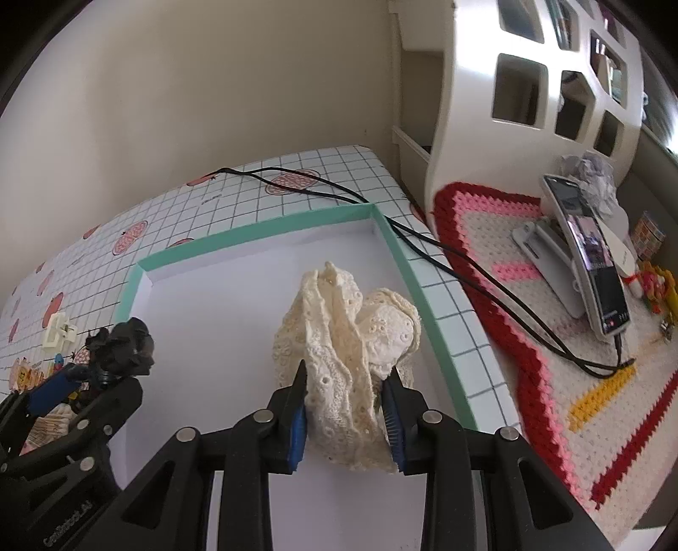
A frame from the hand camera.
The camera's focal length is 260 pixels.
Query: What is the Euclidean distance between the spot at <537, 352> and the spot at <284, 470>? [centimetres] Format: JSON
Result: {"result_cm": 17.7}
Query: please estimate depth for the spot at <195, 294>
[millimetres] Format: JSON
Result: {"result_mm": 195}
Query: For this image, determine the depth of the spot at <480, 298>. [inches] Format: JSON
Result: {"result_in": 7.3}
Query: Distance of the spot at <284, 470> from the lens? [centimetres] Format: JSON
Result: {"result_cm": 6.1}
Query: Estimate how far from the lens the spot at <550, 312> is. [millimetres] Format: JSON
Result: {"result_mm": 178}
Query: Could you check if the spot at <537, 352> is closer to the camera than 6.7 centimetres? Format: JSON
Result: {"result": false}
